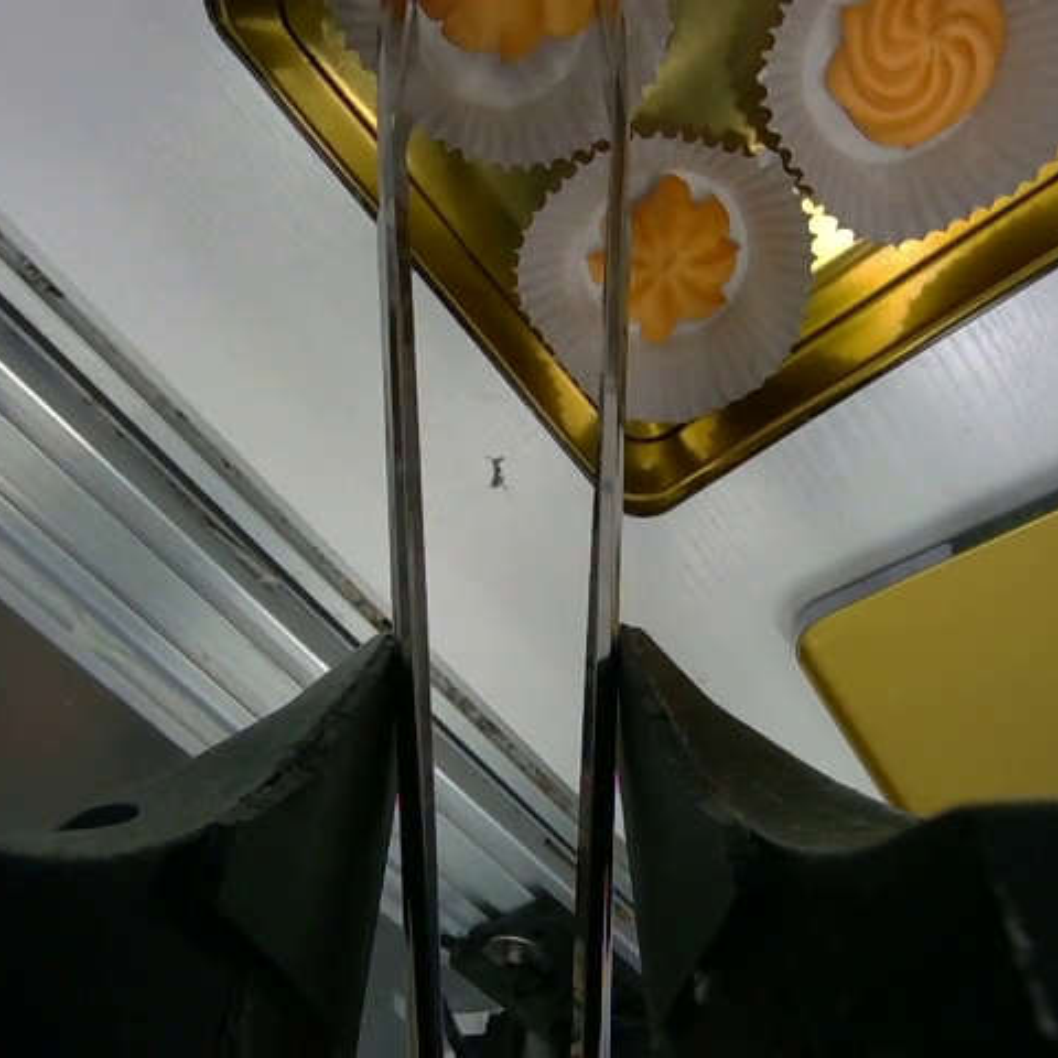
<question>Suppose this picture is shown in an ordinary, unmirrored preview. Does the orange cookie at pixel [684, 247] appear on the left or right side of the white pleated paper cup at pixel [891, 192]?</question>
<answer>left</answer>
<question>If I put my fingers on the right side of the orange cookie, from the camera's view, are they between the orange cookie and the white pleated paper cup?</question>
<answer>yes</answer>
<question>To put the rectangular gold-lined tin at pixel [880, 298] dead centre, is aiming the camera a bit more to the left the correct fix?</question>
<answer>no</answer>
